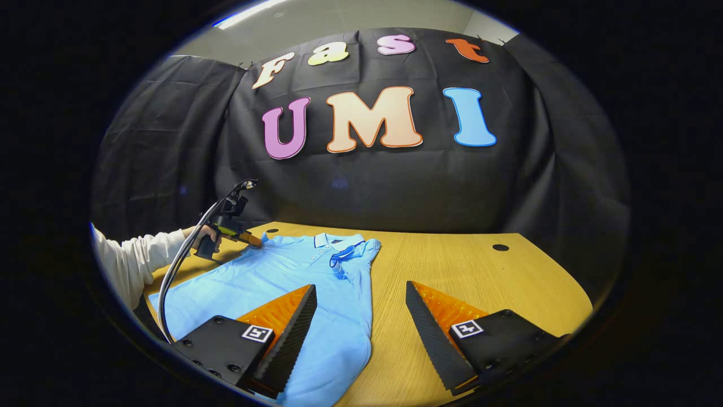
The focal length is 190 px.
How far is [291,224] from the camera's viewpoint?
32.56 inches

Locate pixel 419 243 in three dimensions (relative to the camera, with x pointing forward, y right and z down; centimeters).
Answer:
(53.4, 17.8, 12.3)

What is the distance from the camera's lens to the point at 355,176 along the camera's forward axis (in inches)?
26.86

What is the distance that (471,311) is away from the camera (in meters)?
0.08

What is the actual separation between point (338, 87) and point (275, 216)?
769 mm

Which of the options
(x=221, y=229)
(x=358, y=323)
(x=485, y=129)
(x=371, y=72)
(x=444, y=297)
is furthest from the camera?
(x=371, y=72)

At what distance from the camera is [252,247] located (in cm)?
49.8

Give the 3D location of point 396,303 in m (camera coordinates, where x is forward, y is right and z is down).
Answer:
(0.266, 0.058, 0.185)

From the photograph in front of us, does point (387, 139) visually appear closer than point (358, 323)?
No

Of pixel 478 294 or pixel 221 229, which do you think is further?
pixel 221 229

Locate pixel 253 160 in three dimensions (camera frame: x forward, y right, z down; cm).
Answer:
(78.9, -56.8, -28.4)

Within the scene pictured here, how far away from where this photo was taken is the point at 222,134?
781mm

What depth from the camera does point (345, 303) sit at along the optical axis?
274mm

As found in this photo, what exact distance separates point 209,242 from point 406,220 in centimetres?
64.6

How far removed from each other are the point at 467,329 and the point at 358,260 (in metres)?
0.39

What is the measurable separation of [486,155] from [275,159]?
0.89m

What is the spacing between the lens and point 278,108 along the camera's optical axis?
2.260ft

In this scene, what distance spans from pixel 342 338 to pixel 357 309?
7.3 centimetres

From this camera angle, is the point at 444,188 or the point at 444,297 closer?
the point at 444,297

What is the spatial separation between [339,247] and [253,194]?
25.47 inches

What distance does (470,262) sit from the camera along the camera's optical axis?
1.219ft

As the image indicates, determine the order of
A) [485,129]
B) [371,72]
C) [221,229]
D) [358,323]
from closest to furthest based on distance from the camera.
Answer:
[358,323], [221,229], [485,129], [371,72]

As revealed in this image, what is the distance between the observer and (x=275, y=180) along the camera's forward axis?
2.565 feet
